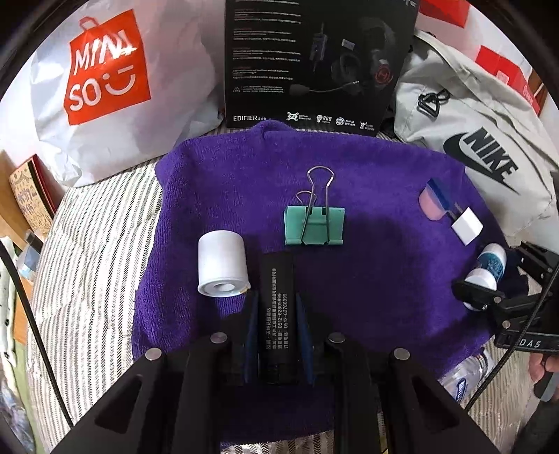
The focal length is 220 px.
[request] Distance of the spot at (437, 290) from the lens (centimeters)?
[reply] 14
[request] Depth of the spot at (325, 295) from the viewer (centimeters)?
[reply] 13
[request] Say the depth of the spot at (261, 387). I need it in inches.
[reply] 4
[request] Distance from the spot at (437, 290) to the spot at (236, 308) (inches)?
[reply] 6
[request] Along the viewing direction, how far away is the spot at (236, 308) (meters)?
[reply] 0.12
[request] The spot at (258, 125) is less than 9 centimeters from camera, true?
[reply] no
